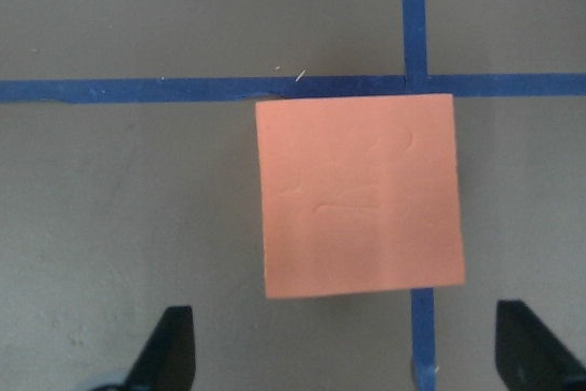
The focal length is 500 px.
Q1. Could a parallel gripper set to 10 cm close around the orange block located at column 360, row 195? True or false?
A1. true

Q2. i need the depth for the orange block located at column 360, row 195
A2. about 15.0 cm

